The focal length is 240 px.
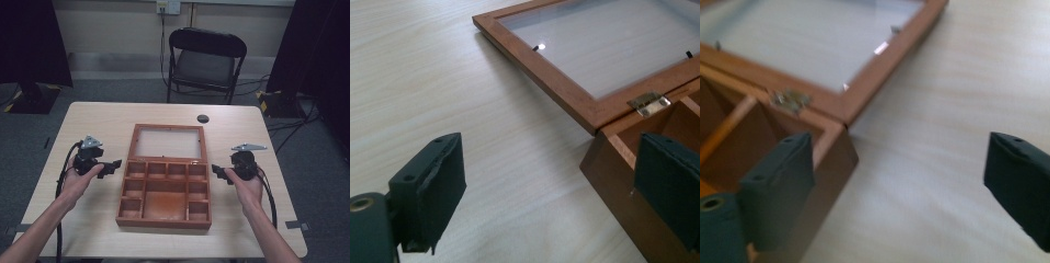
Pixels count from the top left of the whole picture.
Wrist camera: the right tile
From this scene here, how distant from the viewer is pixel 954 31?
235 mm

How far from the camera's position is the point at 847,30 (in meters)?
0.257

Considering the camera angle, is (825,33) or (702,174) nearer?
(702,174)

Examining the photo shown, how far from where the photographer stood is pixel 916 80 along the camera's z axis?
20.9 cm

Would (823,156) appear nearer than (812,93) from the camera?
Yes

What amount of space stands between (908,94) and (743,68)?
0.420ft

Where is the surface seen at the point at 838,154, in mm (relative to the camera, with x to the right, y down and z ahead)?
(-22, 14, 144)

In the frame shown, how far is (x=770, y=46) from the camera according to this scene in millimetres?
260

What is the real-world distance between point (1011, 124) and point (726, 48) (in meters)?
0.298

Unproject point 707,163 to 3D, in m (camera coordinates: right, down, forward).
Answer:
(-0.095, 0.018, 0.135)

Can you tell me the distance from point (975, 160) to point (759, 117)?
15.0 centimetres

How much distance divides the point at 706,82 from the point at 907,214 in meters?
0.174

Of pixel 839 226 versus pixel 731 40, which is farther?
pixel 731 40

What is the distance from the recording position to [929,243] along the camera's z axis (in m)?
0.144

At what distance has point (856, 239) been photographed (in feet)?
0.494

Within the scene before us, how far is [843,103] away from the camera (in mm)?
149

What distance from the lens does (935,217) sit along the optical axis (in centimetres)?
15.1
